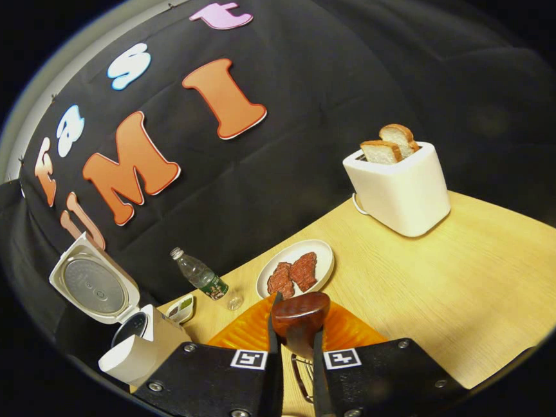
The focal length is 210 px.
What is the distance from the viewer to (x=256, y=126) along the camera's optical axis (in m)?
0.571

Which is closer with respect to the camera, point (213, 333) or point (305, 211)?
point (213, 333)

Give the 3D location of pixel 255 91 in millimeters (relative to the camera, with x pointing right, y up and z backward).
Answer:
(-75, 401, -531)

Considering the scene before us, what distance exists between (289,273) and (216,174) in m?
0.389

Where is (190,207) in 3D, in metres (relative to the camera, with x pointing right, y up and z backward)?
(-0.285, 0.002, -0.630)

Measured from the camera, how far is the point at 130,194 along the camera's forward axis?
0.577 metres

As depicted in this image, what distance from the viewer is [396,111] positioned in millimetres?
574

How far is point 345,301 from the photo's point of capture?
317mm

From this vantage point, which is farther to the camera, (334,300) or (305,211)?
(305,211)

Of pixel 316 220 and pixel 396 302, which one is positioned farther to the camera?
pixel 316 220

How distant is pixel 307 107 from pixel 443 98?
0.462m

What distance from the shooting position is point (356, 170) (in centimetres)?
38.6

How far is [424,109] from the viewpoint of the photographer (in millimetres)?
498

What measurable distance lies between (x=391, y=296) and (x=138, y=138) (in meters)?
0.804

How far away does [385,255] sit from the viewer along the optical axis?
35.5 cm

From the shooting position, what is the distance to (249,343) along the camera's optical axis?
0.083m

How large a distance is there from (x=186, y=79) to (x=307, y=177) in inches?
21.67

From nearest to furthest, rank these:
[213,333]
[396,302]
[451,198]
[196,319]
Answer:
[396,302], [451,198], [213,333], [196,319]

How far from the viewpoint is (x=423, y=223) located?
30.2cm

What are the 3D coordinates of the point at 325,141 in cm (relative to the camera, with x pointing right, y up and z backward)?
(14.8, 23.8, -60.4)

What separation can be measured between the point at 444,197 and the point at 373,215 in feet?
0.629

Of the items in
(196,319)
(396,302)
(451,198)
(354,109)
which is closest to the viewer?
(396,302)

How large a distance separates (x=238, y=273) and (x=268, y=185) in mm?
342
